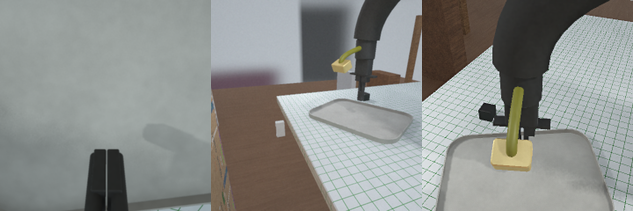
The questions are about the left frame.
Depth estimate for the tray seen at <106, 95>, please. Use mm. 185 mm
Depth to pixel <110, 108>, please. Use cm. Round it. 19 cm
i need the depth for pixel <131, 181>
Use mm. 228 mm
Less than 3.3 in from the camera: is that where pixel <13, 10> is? No
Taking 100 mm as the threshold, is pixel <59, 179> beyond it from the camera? Yes
